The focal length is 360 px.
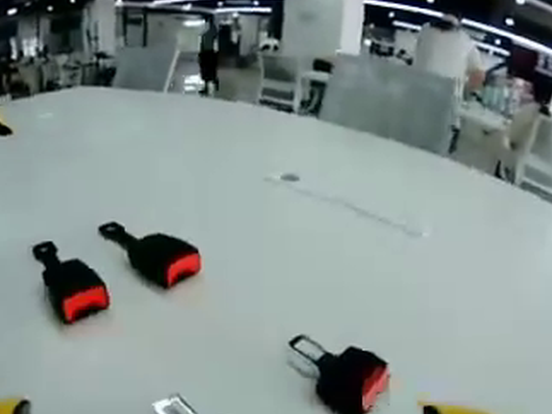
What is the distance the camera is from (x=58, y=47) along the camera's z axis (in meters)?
5.105

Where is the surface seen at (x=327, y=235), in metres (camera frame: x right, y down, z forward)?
(0.063, 0.033, 0.440)

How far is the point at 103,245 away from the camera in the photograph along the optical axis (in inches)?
13.65

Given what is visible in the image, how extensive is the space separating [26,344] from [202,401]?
0.486 ft

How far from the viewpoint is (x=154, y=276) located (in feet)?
0.997

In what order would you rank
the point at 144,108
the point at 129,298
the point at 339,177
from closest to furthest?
the point at 129,298, the point at 339,177, the point at 144,108

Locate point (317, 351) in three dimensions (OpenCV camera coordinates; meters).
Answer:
(0.036, 0.115, 0.274)

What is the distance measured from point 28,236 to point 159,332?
0.212 m

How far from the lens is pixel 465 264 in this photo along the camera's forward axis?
0.443 metres

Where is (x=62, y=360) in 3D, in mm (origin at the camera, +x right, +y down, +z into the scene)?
(-156, 112, 216)

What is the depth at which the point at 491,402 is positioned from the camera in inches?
9.70

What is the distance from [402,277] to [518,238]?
36.6 cm

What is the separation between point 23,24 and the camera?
4.483 metres

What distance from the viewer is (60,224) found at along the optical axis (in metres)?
0.367

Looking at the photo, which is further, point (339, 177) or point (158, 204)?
point (339, 177)

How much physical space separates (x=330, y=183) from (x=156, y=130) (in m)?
0.375

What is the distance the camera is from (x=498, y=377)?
0.898 ft

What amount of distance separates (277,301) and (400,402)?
0.142m

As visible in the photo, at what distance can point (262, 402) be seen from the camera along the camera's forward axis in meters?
0.225

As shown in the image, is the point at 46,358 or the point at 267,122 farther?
the point at 267,122

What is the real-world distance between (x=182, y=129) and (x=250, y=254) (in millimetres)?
452

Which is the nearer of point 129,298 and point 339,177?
point 129,298

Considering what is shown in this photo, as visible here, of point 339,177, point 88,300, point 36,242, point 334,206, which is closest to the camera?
point 88,300
